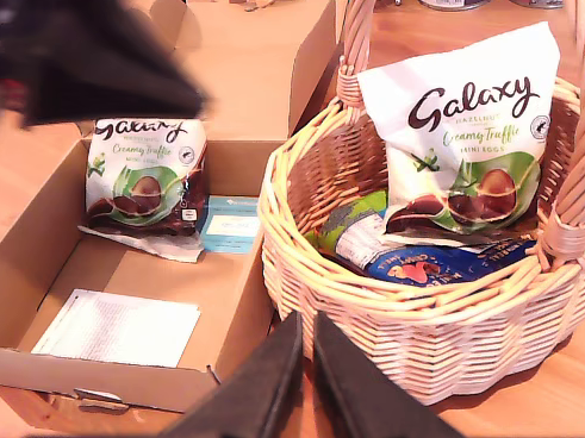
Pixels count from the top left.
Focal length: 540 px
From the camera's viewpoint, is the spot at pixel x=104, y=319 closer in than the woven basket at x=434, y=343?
Nope
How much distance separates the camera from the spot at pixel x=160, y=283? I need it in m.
~0.429m
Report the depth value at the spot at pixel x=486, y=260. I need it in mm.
~323mm
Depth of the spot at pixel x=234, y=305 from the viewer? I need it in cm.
~31.9cm
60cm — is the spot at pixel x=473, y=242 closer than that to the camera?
Yep
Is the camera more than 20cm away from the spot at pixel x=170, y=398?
Yep
